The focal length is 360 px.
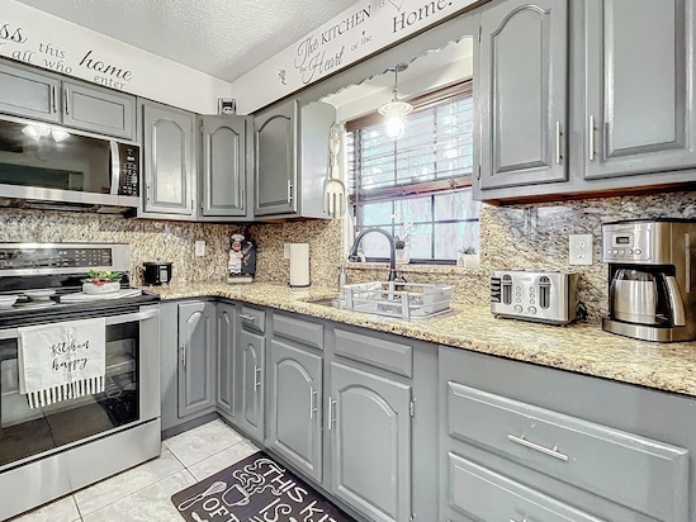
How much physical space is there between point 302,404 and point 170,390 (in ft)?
3.21

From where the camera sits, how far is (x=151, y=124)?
7.89ft

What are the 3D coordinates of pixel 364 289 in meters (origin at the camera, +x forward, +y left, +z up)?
(1.73, -0.07, -0.13)

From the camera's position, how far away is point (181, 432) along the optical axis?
2336 millimetres

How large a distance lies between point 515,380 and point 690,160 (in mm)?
796

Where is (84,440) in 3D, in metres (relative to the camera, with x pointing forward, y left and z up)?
(1.79, 1.32, -0.89)

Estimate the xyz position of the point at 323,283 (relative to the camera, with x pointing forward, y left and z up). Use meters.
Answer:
(2.62, 0.18, -0.16)

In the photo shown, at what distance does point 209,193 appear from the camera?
8.79ft

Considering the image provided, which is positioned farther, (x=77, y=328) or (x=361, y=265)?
(x=361, y=265)

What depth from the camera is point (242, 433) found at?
2.31 m

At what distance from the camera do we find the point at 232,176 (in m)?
2.71

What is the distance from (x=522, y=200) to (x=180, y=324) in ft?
6.67

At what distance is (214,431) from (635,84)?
2.71 meters

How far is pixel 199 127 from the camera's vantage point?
8.74ft

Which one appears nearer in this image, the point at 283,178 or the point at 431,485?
the point at 431,485

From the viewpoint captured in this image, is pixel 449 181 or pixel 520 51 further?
pixel 449 181

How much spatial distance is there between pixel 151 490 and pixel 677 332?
7.40ft

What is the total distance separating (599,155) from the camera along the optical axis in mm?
1212

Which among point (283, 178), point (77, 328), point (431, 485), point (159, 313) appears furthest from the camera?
point (283, 178)

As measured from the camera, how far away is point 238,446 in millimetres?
2195

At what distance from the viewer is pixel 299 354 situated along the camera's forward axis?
180 cm

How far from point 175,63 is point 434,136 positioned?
6.46ft

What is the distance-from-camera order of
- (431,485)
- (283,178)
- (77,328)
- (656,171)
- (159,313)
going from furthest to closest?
1. (283,178)
2. (159,313)
3. (77,328)
4. (431,485)
5. (656,171)
